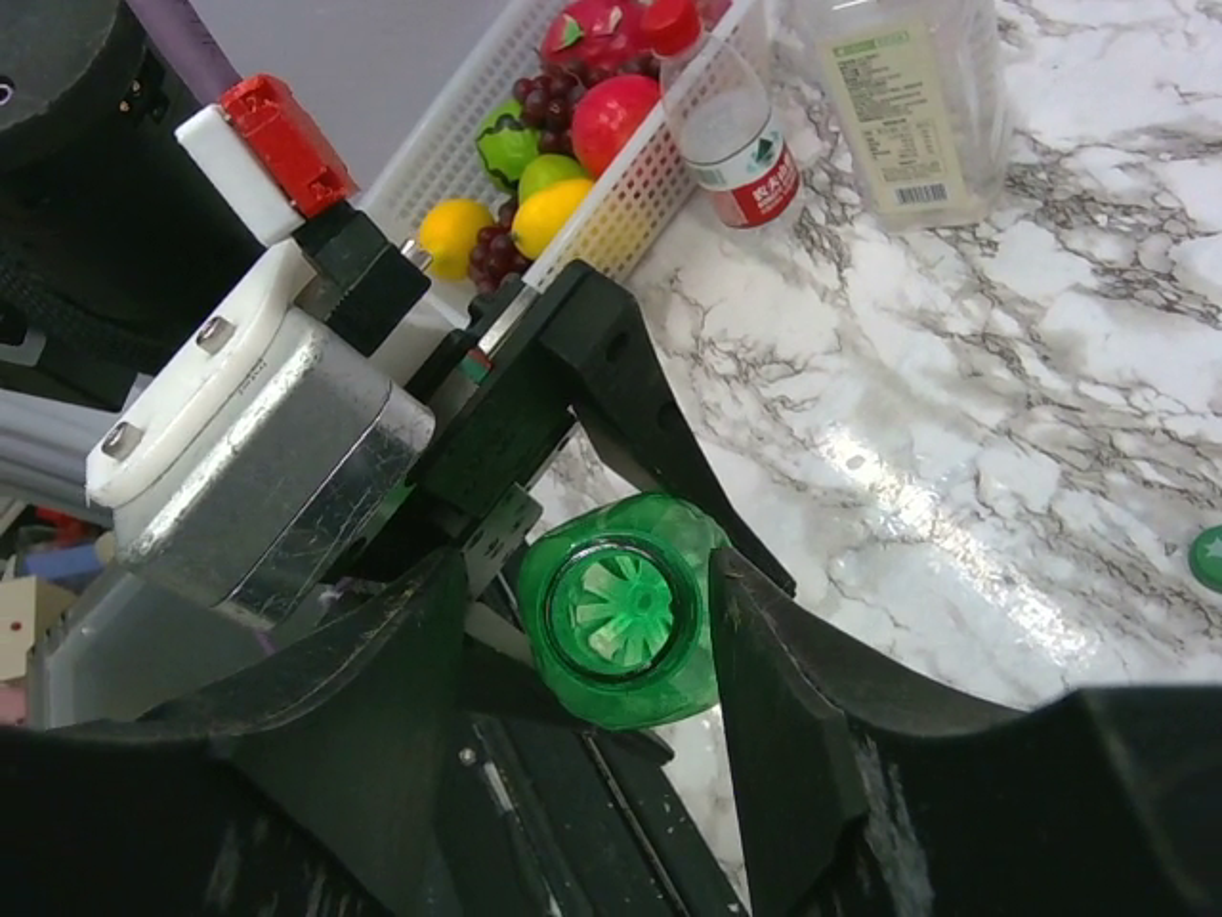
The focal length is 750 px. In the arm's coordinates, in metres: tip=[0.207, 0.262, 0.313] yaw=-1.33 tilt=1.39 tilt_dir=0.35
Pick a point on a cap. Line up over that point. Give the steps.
Cap: at (673, 27)
Going straight down, the gripper lands at: (585, 561)
Error right in the picture: about -0.022 m (measured parallel to the ground, though from here the point appears right of the landing spot)
Error up in the picture: about 0.352 m
Picture right, in the arm's axes = (cos(yaw), sin(yaw)) = (cos(-1.33), sin(-1.33)) = (0.238, -0.971)
Picture up, in the arm's axes = (-sin(yaw), cos(yaw)) = (0.971, 0.238)
Move = error right * picture right + error up * picture up = -0.022 * (0.238, -0.971) + 0.352 * (0.971, 0.238) = (0.337, 0.105) m
Target = tip + move = (0.207, 0.262) + (0.337, 0.105) = (0.544, 0.367) m
Distance to move = sqrt(0.337^2 + 0.105^2) = 0.353 m
Lined up already (within 0.02 m)? 0.353 >= 0.02, so no
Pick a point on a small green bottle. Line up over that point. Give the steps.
Small green bottle: at (613, 587)
Going straight down, the gripper lands at: (585, 561)
Error right in the picture: about -0.004 m
Error up in the picture: about 0.001 m
Picture right, in the arm's axes = (cos(yaw), sin(yaw)) = (cos(-1.33), sin(-1.33)) = (0.238, -0.971)
Picture up, in the arm's axes = (-sin(yaw), cos(yaw)) = (0.971, 0.238)
Move = error right * picture right + error up * picture up = -0.004 * (0.238, -0.971) + 0.001 * (0.971, 0.238) = (0.000, 0.004) m
Target = tip + move = (0.207, 0.262) + (0.000, 0.004) = (0.207, 0.266) m
Distance to move = sqrt(0.000^2 + 0.004^2) = 0.004 m
Lined up already (within 0.02 m)? 0.004 < 0.02, so yes
